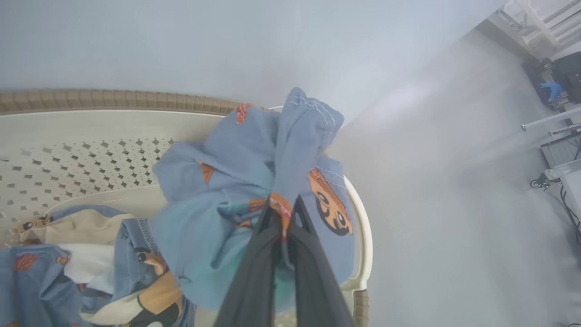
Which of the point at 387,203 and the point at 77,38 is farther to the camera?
the point at 387,203

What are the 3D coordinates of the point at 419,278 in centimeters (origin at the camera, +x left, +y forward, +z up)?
(-25.2, 42.8, -19.8)

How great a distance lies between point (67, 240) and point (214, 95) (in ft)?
0.597

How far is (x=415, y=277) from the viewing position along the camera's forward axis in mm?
424

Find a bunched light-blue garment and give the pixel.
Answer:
(227, 191)

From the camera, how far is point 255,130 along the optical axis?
0.121 m

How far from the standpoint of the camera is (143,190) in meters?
0.256

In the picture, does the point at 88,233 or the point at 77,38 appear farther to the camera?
the point at 88,233

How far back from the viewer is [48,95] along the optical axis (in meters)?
0.134

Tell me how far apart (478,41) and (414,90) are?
1.052 metres

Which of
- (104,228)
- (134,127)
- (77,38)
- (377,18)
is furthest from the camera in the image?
(104,228)

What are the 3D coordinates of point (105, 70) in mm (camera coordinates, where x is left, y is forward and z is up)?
(115, 134, 67)

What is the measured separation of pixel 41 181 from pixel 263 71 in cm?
21.5

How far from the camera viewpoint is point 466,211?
58.2 centimetres

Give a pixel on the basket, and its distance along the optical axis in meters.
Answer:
(113,101), 0.153 meters

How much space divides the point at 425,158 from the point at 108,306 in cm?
65.8

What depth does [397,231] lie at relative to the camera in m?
0.436

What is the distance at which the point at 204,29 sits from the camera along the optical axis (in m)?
0.126

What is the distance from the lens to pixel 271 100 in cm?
21.5
